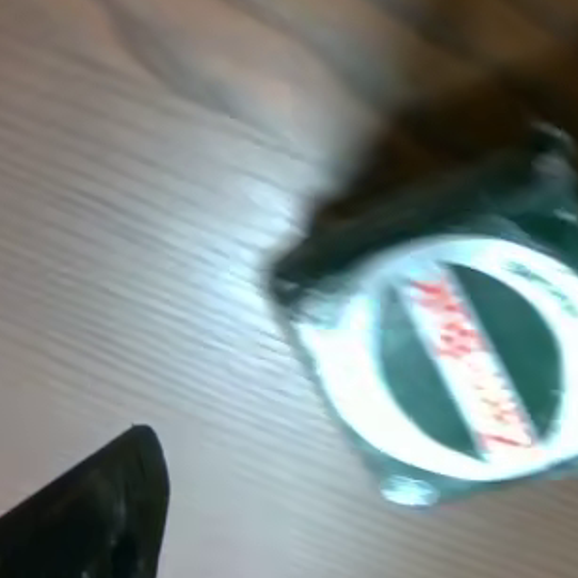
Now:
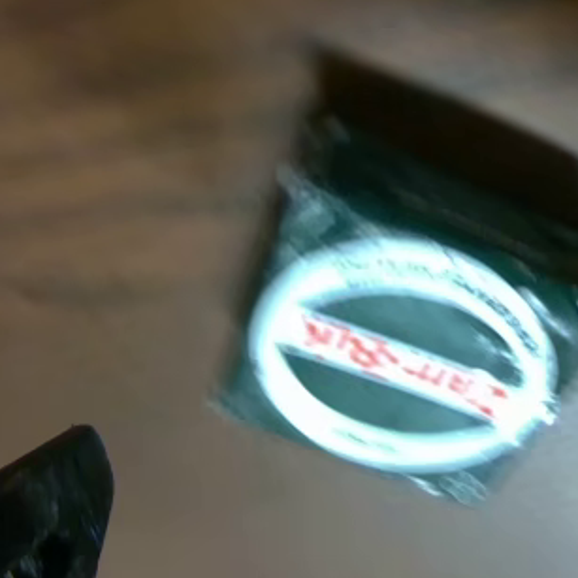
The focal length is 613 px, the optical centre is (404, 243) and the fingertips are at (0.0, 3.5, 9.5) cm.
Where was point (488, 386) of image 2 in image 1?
[517, 432]
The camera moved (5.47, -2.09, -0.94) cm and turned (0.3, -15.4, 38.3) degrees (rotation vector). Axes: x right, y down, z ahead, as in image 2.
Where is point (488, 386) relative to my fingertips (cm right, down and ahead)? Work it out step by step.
Match in image 1: (517, 432)
Lens distortion: small
With the camera's turn undone = (517, 432) rotated by (-0.3, 15.4, -38.3) degrees = (799, 276)
Shift in x = 799 − 488 = 311 px
Pixels from centre = 799 − 404 = 395 px
Depth = (focal length × move right − pixels from centre × move ahead) / shift = (613 × 5.47 − 395 × (-0.94)) / 311 = (3353.11 − (-371.3)) / 311 = 3724.41 / 311 = 12.0 cm
Right of the camera = (x − centre x) × depth / focal length = (488 − 404) × 12.0 / 613 = 1.6 cm
Down from the camera = (y − centre y) × depth / focal length = (386 − 243) × 12.0 / 613 = 2.8 cm
Offset = (right, down, depth) − fingertips = (1.6, 2.8, 12.0) − (0.0, 3.5, 9.5) = (1.6, -0.7, 2.5) cm
Would the fingertips close on that exact spot? no
